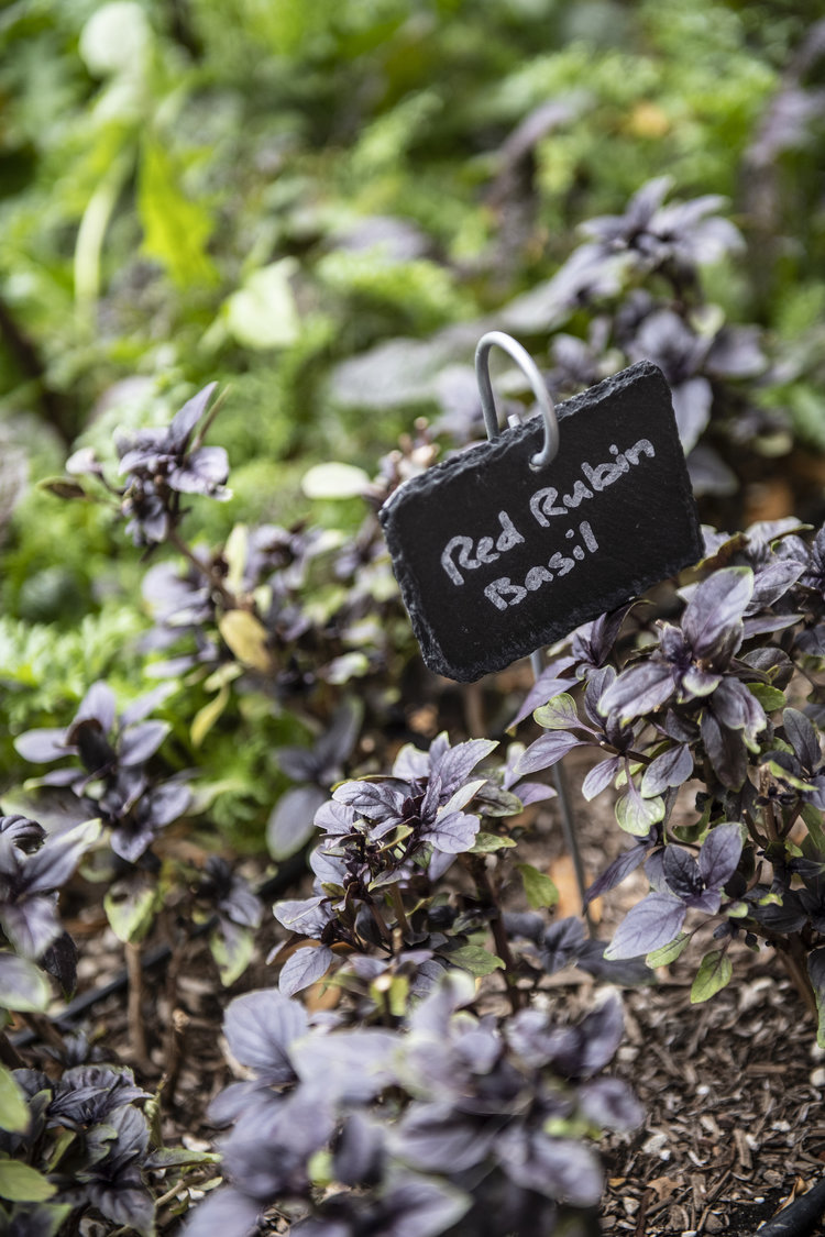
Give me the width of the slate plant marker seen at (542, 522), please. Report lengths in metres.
0.097 m
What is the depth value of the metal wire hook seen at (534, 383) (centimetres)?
37.7 cm or so.
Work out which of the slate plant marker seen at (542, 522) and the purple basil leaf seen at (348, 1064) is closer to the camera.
Looks like the purple basil leaf.
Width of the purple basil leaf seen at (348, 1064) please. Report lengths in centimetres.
I'd say 1.7 cm.
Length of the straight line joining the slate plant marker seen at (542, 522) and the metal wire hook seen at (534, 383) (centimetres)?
I'd say 4.6 cm.
